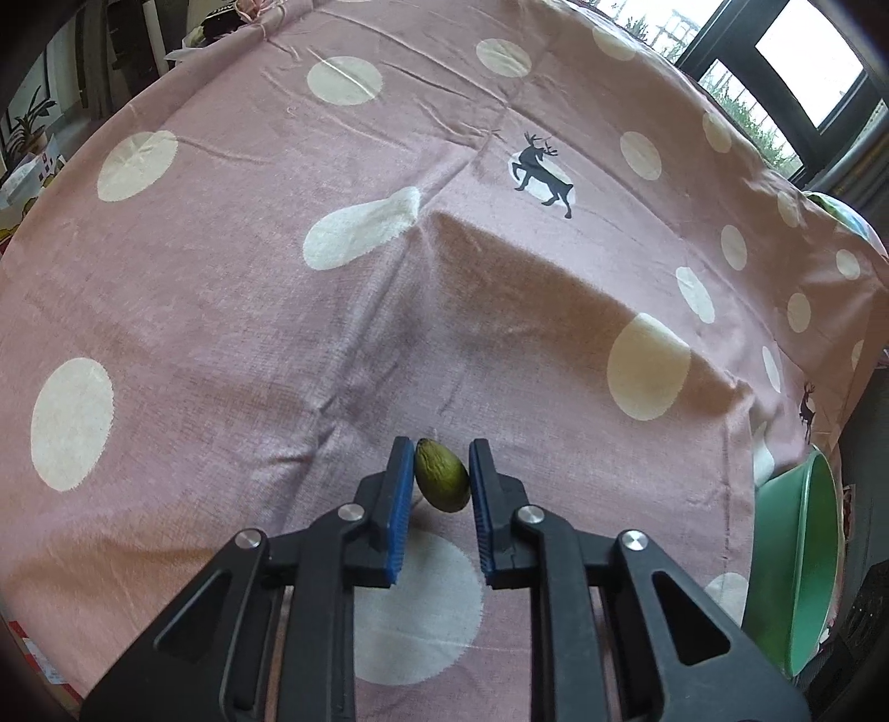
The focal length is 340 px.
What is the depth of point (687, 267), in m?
0.287
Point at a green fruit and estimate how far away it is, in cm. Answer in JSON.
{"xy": [443, 480], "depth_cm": 10.9}
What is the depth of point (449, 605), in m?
0.111
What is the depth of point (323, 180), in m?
0.182
